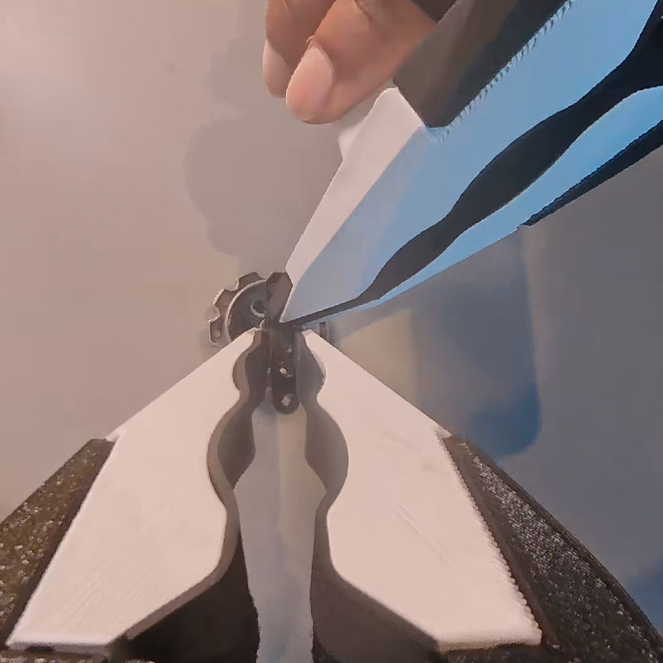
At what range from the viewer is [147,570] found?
0.067 m

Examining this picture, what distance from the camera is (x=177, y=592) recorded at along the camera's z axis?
6.4cm

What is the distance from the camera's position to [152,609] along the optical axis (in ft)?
0.202

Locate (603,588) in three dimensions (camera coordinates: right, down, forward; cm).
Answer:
(3.5, 3.4, 7.0)

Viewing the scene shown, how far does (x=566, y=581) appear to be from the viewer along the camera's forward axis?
0.231 ft

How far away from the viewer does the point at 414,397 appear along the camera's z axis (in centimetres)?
19.4

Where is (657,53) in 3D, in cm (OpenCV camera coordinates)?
(6.7, -5.7, 12.4)

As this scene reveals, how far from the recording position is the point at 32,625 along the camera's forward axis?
2.31 inches

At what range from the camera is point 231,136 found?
0.624 feet

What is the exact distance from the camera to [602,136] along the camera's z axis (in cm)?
13.1

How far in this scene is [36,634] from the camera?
5.8 centimetres

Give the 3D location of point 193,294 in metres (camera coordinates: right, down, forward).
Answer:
(-0.047, -0.011, 0.177)
